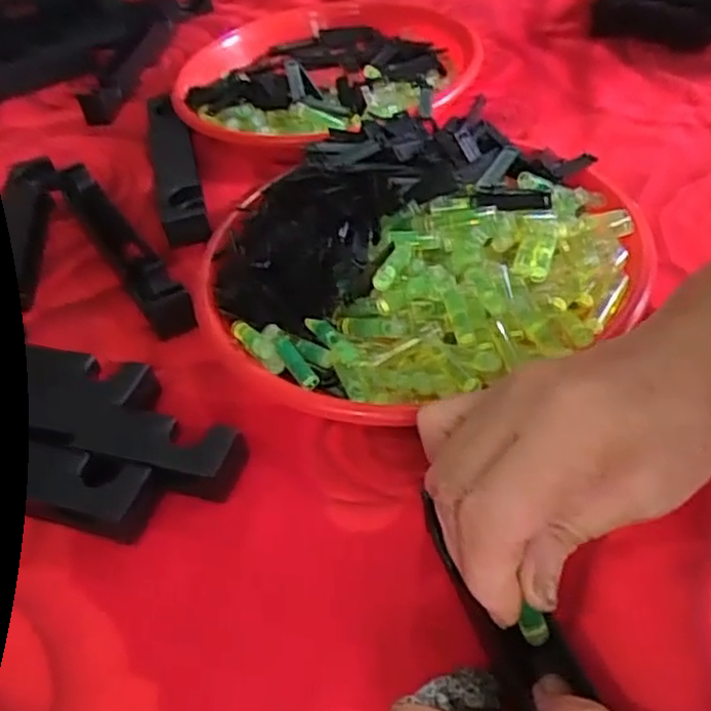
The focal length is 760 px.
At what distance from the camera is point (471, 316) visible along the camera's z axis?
1.279 feet

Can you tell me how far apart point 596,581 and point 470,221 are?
206mm

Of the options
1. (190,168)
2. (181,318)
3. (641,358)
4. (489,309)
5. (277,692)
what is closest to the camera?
(641,358)

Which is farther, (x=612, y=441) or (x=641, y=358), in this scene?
(x=641, y=358)

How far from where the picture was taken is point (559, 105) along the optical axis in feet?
1.934

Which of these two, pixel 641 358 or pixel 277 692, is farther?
pixel 277 692

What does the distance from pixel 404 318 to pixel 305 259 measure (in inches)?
2.47

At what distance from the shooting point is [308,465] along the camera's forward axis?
0.373 m

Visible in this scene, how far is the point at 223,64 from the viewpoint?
0.663 m

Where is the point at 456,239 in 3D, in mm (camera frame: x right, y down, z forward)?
(56, -64, 418)

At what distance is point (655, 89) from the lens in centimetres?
57.7

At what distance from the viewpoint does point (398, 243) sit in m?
0.422

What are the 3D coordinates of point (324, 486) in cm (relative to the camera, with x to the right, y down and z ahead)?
(-1.5, 6.3, 36.3)

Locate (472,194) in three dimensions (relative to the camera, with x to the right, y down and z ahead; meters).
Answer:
(0.067, -0.093, 0.434)

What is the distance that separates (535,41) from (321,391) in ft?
1.495

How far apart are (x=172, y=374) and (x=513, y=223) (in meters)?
0.211

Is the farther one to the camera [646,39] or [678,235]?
[646,39]

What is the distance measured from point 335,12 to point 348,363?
43.7 centimetres

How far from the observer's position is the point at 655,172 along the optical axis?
1.680 ft

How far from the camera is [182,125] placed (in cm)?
59.1

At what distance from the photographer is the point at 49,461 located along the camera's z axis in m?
0.359

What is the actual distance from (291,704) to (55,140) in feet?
1.653

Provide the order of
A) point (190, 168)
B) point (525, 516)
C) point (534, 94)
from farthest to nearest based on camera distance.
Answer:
1. point (534, 94)
2. point (190, 168)
3. point (525, 516)
